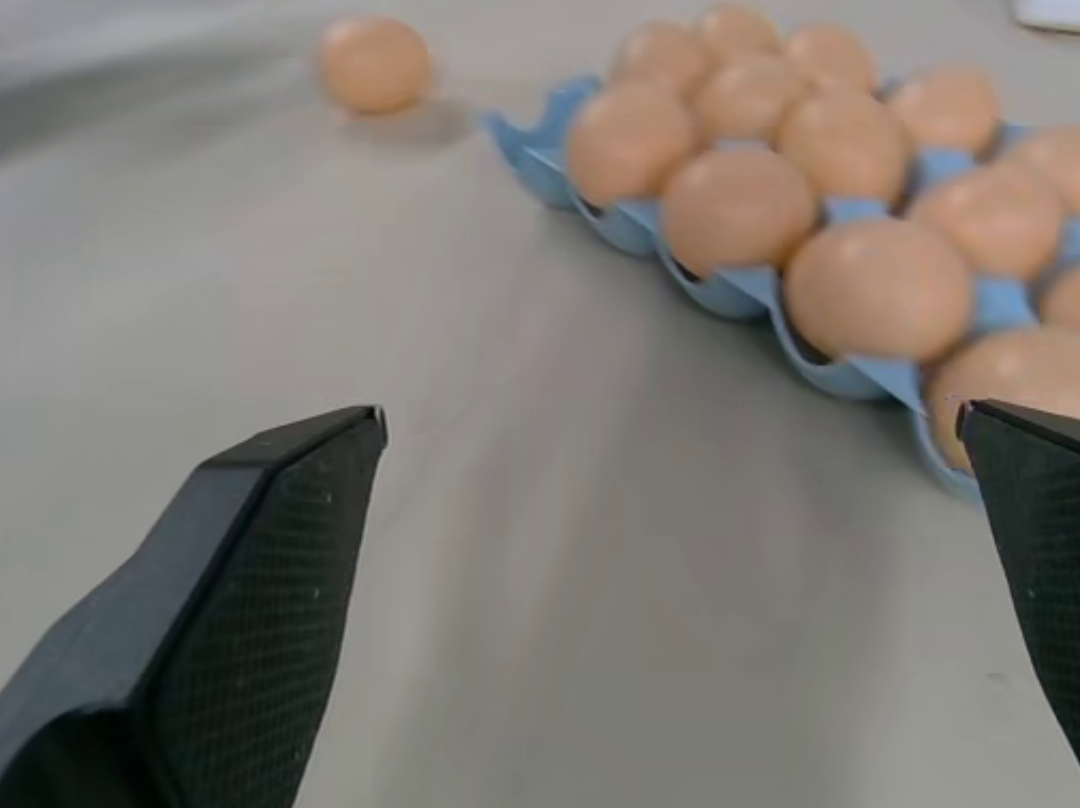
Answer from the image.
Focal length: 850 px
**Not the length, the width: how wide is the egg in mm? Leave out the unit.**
50

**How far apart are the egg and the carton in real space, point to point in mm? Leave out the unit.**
108

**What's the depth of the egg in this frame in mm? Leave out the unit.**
371

